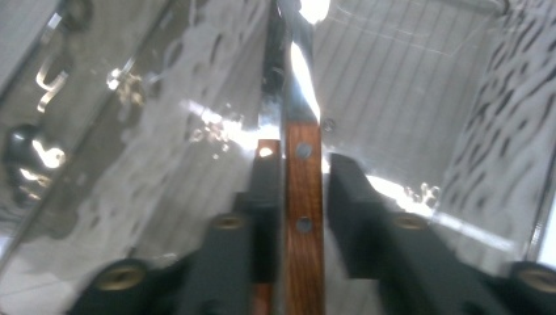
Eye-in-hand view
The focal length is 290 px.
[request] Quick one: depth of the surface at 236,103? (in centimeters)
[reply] 18.4
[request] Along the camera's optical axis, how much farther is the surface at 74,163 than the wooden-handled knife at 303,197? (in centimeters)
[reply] 9.3
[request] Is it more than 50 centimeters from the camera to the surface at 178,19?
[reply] No
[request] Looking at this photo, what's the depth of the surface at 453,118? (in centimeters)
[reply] 17.4
